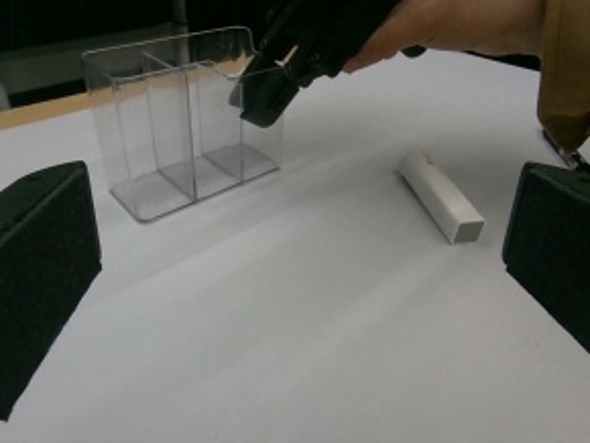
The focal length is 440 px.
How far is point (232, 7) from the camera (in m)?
2.634
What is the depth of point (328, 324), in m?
0.234
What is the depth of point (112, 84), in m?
0.253
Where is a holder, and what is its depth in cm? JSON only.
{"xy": [182, 147], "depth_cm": 29.4}
